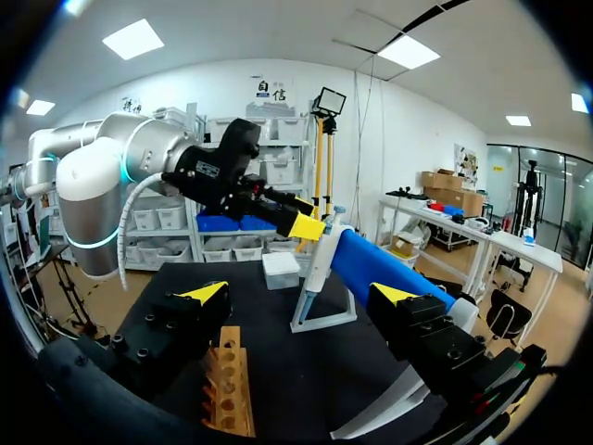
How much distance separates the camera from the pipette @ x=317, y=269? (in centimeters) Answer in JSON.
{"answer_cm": 30.0}
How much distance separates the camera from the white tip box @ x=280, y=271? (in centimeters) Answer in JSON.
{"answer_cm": 56.6}
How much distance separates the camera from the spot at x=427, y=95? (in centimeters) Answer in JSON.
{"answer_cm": 247.1}
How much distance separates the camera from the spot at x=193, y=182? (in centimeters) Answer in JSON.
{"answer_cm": 20.4}
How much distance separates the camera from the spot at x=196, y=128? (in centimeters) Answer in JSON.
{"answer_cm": 165.5}
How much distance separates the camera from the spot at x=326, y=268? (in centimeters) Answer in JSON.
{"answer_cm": 30.1}
